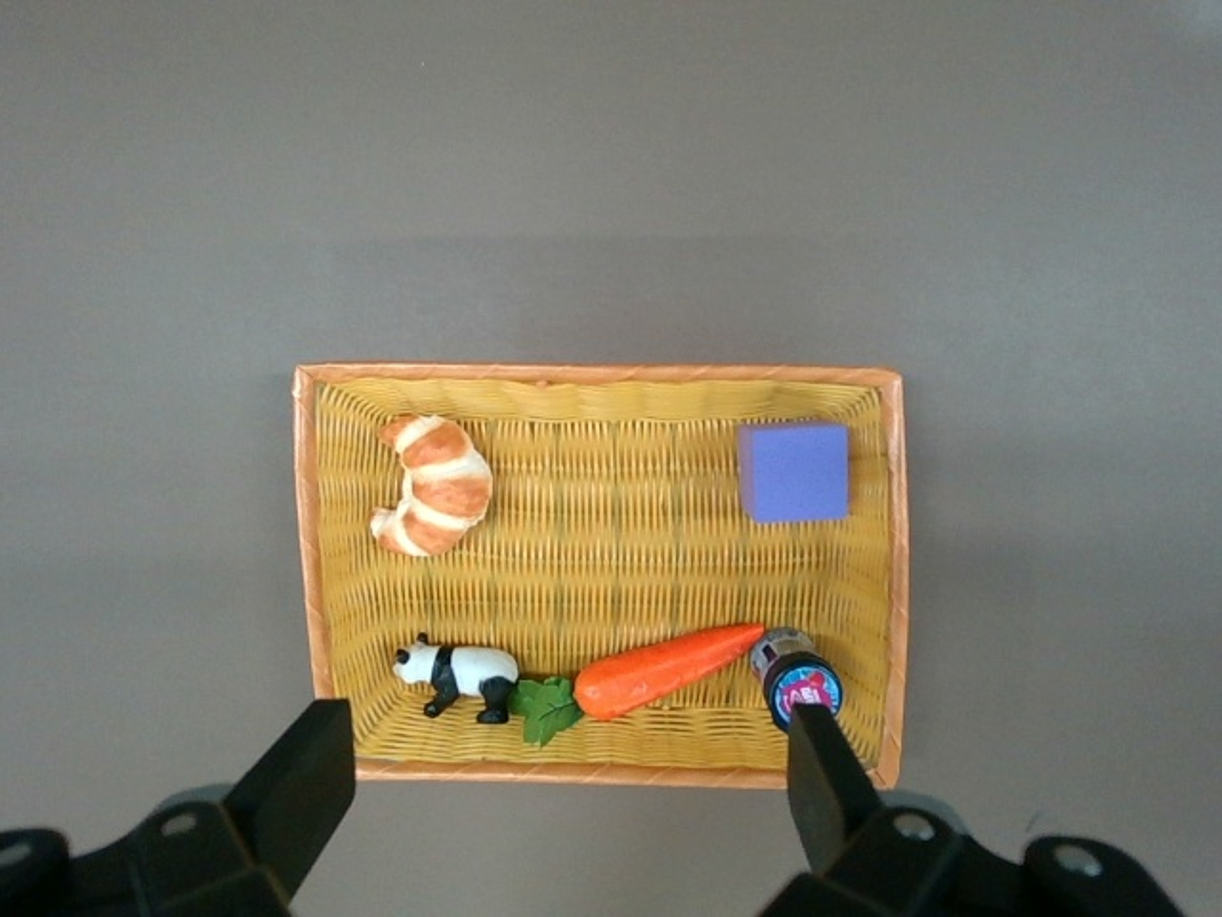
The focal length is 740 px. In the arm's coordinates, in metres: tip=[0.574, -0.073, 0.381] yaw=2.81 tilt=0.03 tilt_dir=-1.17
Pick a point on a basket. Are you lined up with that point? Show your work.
Basket: pixel (617, 543)
Where the gripper would land: (614, 517)
Offset right in the picture ≈ 0.001 m
Offset up in the picture ≈ -0.020 m
Picture right, in the arm's axes = (cos(yaw), sin(yaw)) = (cos(2.81), sin(2.81)) = (-0.946, 0.326)
Picture up, in the arm's axes = (-sin(yaw), cos(yaw)) = (-0.326, -0.946)
Move = offset right * picture right + offset up * picture up = 0.001 * (-0.946, 0.326) + (-0.020) * (-0.326, -0.946) = (0.006, 0.019) m
New position = tip + move = (0.574, -0.073) + (0.006, 0.019) = (0.580, -0.054) m
Length of the move = sqrt(0.006^2 + 0.019^2) = 0.01992 m
Lined up (within 0.02 m)? 0.01992 < 0.02, so yes
